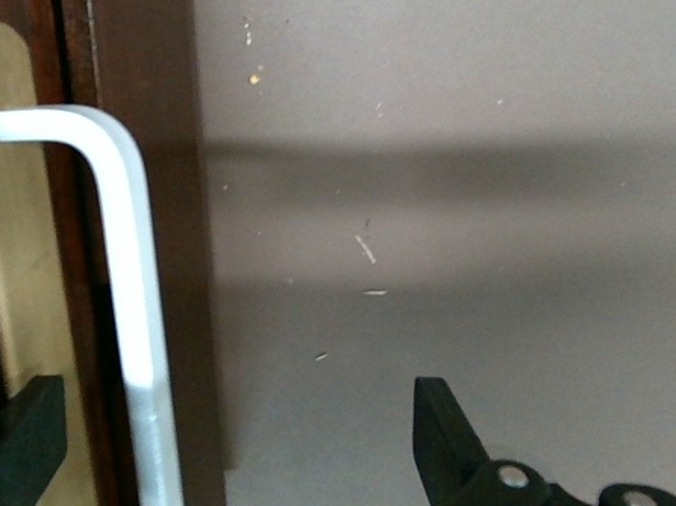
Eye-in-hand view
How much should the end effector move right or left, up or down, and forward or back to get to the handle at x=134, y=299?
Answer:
The handle at x=134, y=299 is 0.023 m left, 0.035 m up and 0.026 m back.
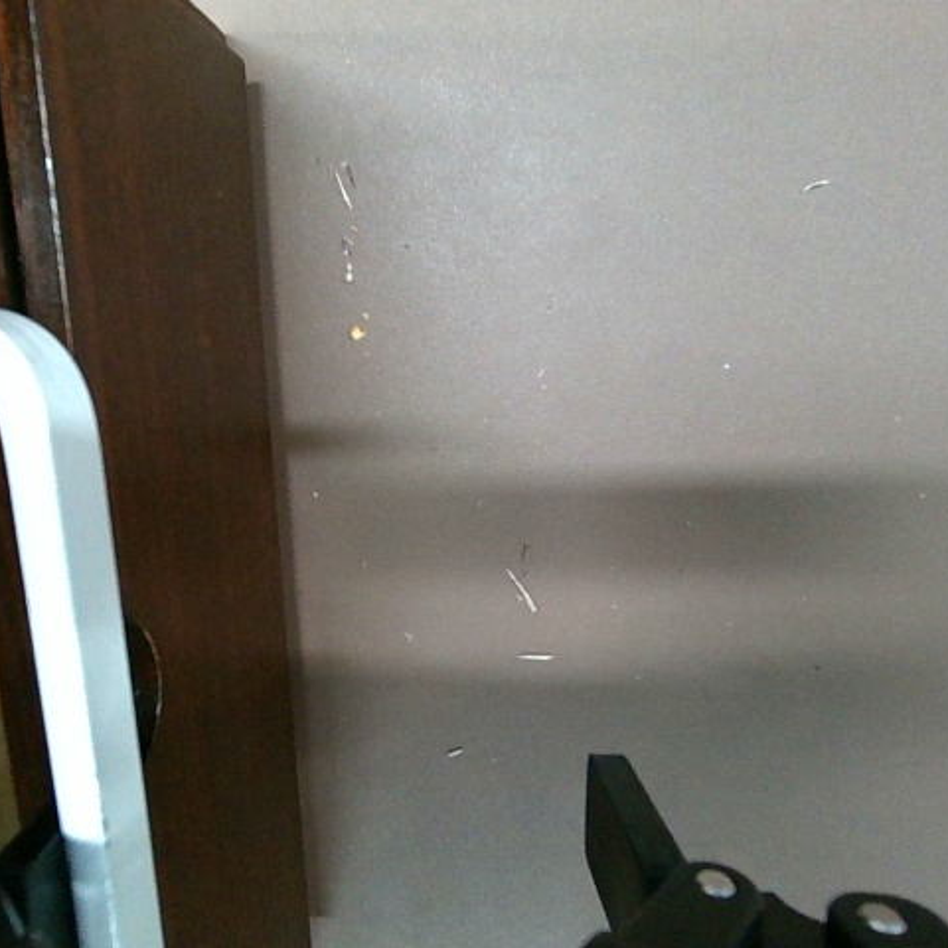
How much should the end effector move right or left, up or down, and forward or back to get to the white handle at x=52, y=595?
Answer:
The white handle at x=52, y=595 is 0.037 m left, 0.053 m up and 0.059 m back.
